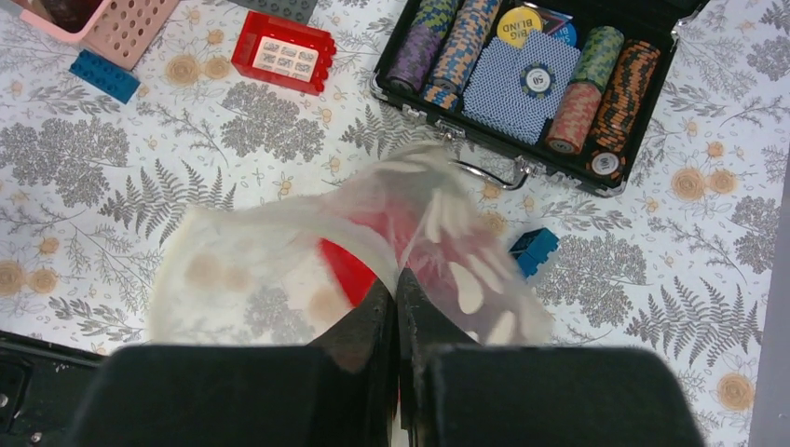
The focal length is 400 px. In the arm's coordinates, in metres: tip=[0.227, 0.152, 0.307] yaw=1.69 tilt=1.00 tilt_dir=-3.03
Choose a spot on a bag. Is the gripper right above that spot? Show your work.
Bag: pixel (279, 261)
Where the gripper would land: (397, 277)
Gap right in the picture ≈ -0.133 m
Gap up in the picture ≈ 0.020 m
Picture right, in the arm's axes = (cos(yaw), sin(yaw)) = (cos(1.69), sin(1.69)) = (-0.119, 0.993)
Picture up, in the arm's axes = (-sin(yaw), cos(yaw)) = (-0.993, -0.119)
Move = gap right · picture right + gap up · picture up = -0.133 · (-0.119, 0.993) + 0.020 · (-0.993, -0.119) = (-0.004, -0.134) m
New position = tip + move = (0.227, 0.152) + (-0.004, -0.134) = (0.223, 0.018) m
Length of the move = √((-0.004)² + (-0.134)²) = 0.134 m
Lined up (within 0.02 m)? 0.134 ≥ 0.02, so no
